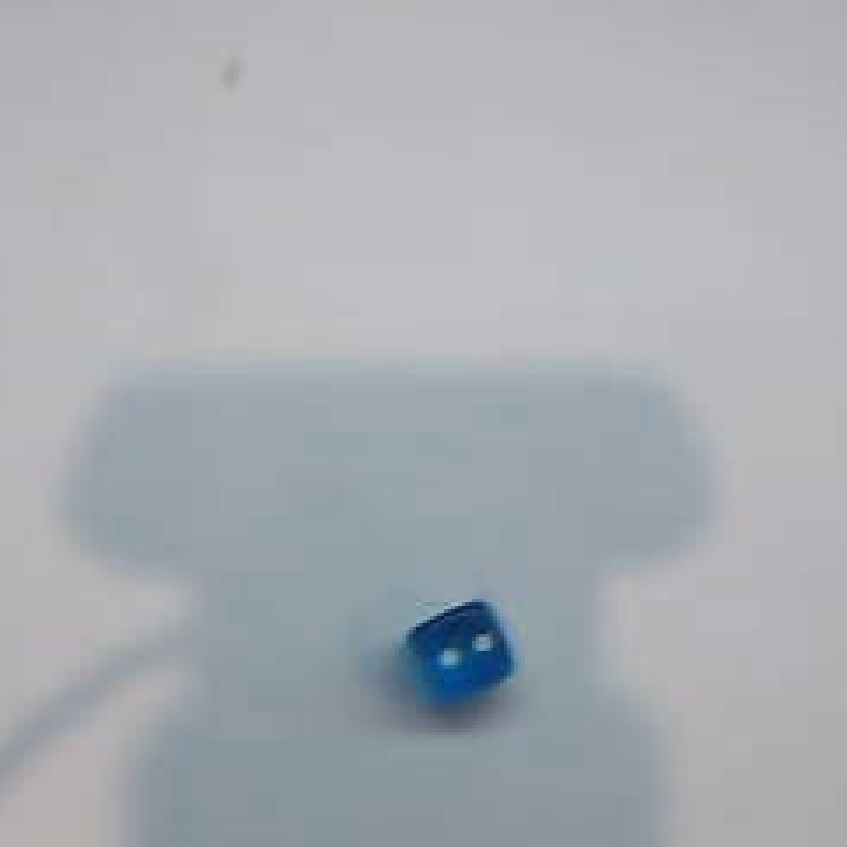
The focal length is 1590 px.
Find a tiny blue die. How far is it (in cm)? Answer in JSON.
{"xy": [463, 656], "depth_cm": 21.0}
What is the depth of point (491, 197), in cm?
22.9
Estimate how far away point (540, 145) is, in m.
0.231
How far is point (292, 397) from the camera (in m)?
0.222
